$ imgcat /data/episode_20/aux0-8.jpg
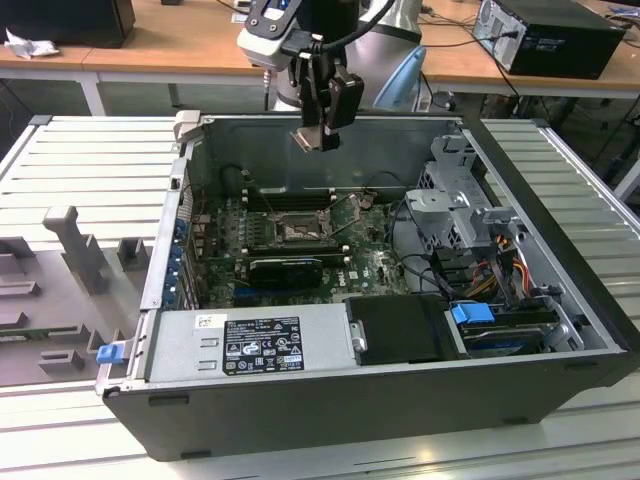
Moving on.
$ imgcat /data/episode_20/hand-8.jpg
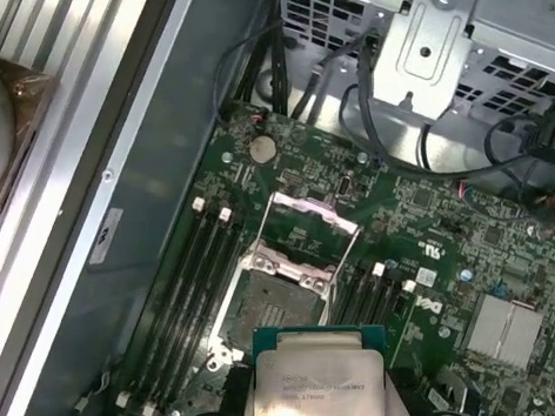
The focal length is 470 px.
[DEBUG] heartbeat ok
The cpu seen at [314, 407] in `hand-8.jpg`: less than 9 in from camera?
yep
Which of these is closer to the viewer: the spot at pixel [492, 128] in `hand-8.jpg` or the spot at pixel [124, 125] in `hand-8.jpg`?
It looks like the spot at pixel [124, 125] in `hand-8.jpg` is nearer.
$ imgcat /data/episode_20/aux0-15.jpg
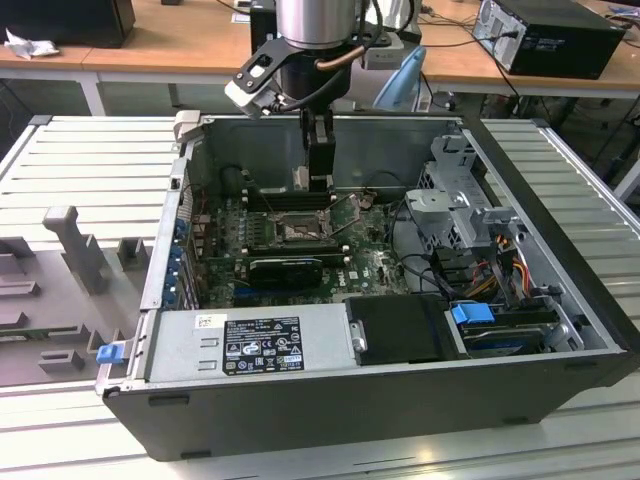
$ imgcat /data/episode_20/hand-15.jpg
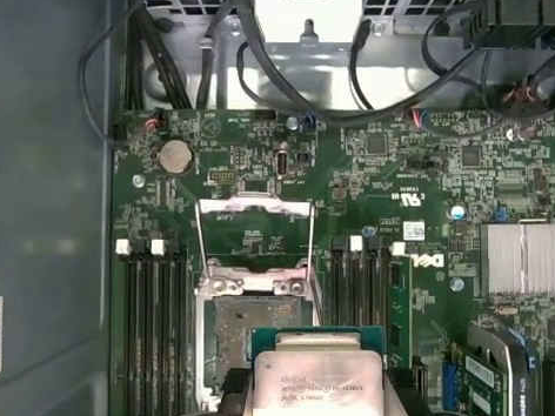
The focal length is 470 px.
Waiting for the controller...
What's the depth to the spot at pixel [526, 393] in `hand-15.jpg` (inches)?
I'd say 8.2 in.
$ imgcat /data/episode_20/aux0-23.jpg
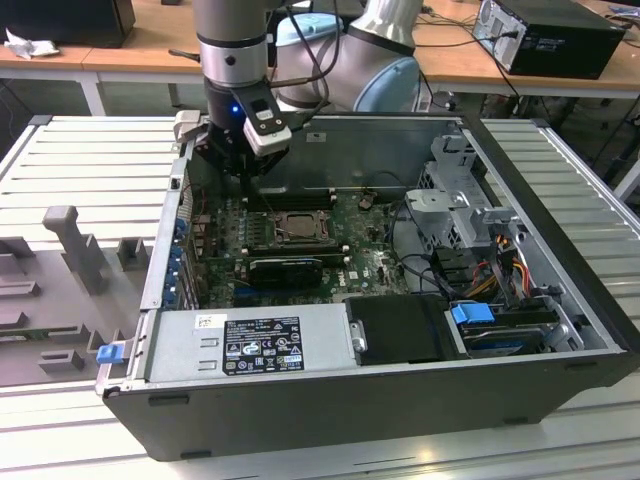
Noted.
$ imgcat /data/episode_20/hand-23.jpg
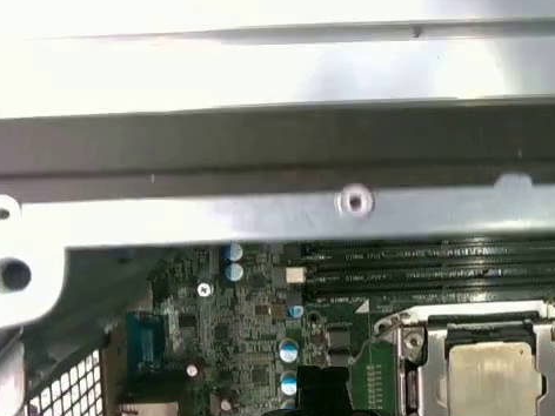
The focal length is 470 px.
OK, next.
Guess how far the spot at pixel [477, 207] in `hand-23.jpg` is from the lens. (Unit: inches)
Approximately 2.6 in.
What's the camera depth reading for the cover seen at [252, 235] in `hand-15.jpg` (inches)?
11.2 in.
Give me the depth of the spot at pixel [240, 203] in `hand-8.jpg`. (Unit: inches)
The depth is 13.7 in.
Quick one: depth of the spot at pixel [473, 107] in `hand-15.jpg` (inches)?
11.6 in.
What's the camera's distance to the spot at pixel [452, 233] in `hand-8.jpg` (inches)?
Maybe 13.3 in.
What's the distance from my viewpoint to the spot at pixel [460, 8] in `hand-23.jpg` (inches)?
Maybe 9.3 in.
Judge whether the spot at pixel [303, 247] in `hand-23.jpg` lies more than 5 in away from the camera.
yep
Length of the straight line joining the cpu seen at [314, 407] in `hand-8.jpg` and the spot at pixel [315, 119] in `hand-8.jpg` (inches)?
They're about 9.9 in apart.
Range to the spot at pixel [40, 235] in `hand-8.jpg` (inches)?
I'd say 14.9 in.
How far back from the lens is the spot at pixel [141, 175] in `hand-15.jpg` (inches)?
11.4 in or so.
